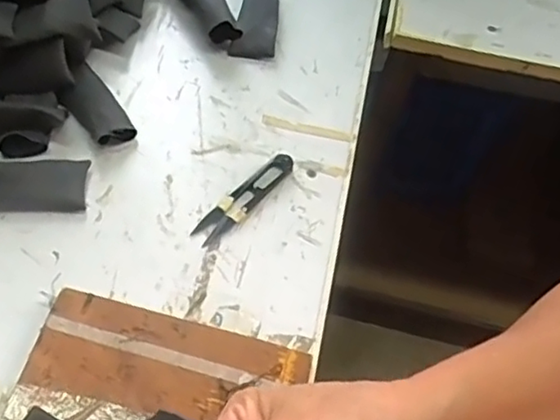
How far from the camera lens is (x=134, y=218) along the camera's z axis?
482 mm

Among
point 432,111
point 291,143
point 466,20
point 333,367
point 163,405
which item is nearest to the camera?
point 163,405

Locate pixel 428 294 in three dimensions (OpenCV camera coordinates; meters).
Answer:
(0.257, 0.146, 1.131)

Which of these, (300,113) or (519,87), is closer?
(300,113)

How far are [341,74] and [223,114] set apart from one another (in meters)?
0.117

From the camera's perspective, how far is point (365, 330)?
125.8cm

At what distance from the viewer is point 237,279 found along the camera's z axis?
0.463 meters

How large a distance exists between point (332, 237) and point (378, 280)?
0.654 metres

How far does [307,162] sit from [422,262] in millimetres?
639

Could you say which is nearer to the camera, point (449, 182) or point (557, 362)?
point (557, 362)

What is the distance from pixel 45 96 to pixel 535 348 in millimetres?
406

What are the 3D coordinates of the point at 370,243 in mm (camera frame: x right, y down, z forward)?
(153, 57, 1096)

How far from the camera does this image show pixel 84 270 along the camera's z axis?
45.5 cm

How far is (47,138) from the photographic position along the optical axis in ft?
1.677

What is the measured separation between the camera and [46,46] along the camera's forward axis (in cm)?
49.2

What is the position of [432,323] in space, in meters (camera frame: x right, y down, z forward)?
(0.275, 0.205, 1.185)

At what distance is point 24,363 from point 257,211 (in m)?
0.199

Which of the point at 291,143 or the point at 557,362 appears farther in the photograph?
the point at 291,143

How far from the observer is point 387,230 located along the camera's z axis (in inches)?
42.76

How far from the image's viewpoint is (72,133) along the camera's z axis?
20.50 inches

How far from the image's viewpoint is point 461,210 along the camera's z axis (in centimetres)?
105.3

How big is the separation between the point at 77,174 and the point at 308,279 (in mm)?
196

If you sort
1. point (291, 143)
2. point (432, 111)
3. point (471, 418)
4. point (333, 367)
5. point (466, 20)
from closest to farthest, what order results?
1. point (471, 418)
2. point (291, 143)
3. point (466, 20)
4. point (432, 111)
5. point (333, 367)
